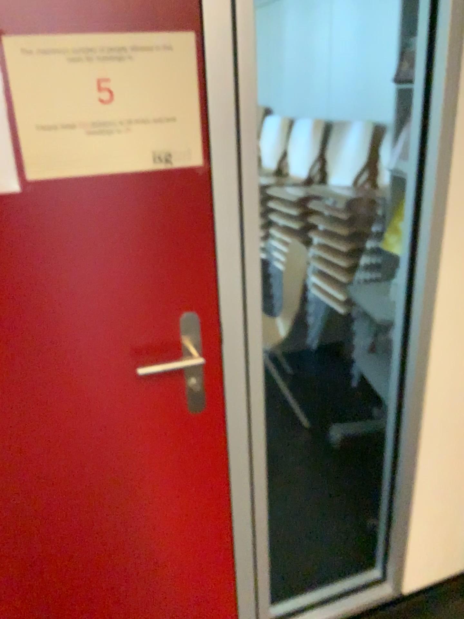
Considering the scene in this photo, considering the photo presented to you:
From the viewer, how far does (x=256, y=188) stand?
1010 millimetres

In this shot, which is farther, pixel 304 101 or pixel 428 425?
pixel 304 101

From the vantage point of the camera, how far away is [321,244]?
286cm

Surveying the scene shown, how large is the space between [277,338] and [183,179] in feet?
6.47

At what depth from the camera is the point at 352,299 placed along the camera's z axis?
2672mm

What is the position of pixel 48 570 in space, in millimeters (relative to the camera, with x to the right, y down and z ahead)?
(-392, 574, 1125)

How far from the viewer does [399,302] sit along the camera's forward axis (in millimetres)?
1574

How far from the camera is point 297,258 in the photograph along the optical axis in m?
3.09

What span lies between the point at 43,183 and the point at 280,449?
186 centimetres

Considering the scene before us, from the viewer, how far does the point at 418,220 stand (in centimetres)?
127

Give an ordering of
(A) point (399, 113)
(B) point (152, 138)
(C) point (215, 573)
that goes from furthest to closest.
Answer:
(A) point (399, 113)
(C) point (215, 573)
(B) point (152, 138)

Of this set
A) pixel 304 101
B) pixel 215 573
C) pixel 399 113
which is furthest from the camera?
pixel 304 101

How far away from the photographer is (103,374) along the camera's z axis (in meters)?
1.02

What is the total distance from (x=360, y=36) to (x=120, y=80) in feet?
9.10

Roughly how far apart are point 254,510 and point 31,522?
51 centimetres

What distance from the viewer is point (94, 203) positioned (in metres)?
0.90

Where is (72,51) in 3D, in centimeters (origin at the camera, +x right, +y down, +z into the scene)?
(-24, -39, 81)

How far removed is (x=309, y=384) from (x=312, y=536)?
3.52ft

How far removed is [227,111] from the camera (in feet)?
3.02

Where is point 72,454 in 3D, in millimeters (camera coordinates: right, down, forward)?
(-318, 304, 1052)

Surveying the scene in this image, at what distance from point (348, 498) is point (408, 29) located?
1.93 m

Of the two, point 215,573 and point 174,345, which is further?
point 215,573

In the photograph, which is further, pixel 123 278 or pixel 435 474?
pixel 435 474
